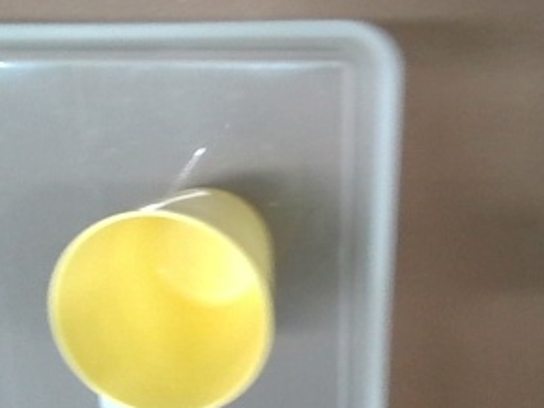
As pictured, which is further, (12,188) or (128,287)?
(12,188)

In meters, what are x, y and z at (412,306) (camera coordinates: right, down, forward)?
(0.064, 0.047, 0.327)

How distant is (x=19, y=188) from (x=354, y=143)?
155 millimetres

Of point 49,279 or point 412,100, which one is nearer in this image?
point 412,100

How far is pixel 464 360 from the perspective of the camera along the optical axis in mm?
330

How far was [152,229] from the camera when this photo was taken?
0.329 meters

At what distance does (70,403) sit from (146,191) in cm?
11.9

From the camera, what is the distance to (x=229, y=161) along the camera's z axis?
0.324m

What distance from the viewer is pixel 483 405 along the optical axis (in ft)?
1.093

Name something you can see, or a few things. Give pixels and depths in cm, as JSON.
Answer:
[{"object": "cup", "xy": [161, 309], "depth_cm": 32.0}]

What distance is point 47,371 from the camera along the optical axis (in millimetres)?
362

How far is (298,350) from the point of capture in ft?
1.117

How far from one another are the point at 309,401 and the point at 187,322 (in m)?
0.075

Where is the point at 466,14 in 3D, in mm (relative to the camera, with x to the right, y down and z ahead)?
(79, -77, 296)

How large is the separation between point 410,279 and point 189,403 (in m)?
0.117

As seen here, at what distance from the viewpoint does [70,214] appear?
0.341m

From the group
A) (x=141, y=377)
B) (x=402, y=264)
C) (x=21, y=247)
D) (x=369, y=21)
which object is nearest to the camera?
(x=141, y=377)

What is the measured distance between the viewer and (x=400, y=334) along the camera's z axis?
0.331m
